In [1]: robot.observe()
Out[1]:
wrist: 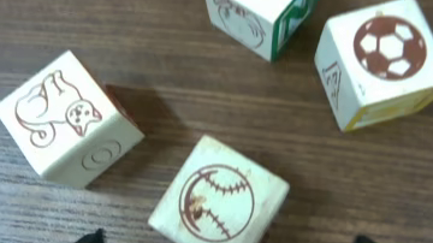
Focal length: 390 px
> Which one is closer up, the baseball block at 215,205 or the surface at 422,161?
It looks like the baseball block at 215,205 is nearer.
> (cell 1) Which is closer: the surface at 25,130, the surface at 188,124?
That would be the surface at 25,130.
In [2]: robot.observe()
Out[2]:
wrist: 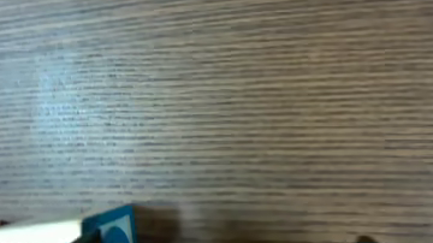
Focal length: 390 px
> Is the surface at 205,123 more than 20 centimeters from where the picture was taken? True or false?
false
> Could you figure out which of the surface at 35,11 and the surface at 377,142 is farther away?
The surface at 35,11 is further away.
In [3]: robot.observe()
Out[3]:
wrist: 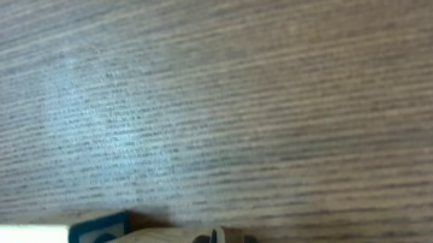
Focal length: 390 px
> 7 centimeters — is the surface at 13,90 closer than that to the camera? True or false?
false
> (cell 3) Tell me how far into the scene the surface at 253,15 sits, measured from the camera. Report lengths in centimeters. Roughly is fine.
Roughly 13 centimeters.
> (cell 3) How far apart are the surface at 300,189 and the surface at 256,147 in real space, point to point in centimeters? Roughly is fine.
It's about 2 centimeters.
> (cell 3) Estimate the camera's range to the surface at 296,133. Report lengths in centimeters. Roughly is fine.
I'd estimate 12 centimeters.
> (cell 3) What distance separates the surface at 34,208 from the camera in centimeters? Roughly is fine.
I'd estimate 15 centimeters.
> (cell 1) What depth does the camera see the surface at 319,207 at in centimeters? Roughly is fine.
14 centimeters or so.
